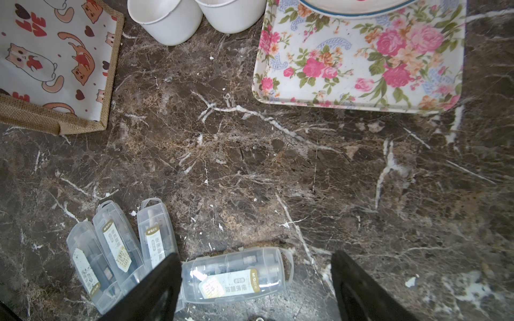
> How should the jaws travel relative to themselves to get to the canvas bag @ <59, 37>?
29.2 centimetres to the left, 11.9 centimetres up and 24.8 centimetres forward, gripper frame.
> Which way to the plate @ <341, 10> from the tool tip, left or right?
Right, I think.
> Robot self-check: advance 39 centimetres in gripper direction; still short of the plate @ <341, 10>? Yes or no?
No
> Operator here: in the gripper camera, should I jog up or down to aim at the plate @ <341, 10>?
Looks like up.
